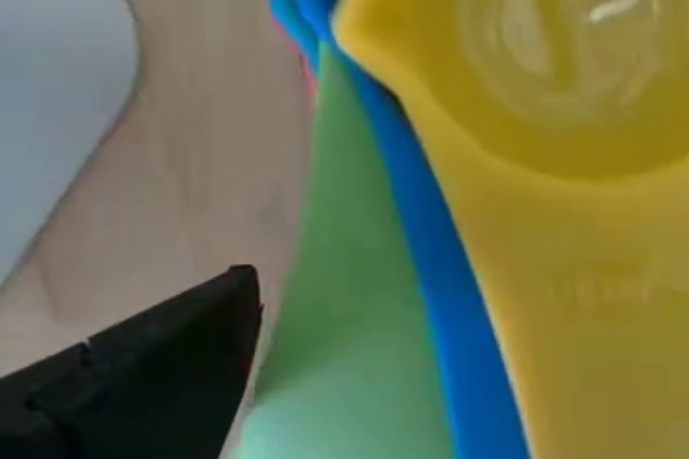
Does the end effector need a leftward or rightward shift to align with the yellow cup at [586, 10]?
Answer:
Right for the yellow cup at [586, 10].
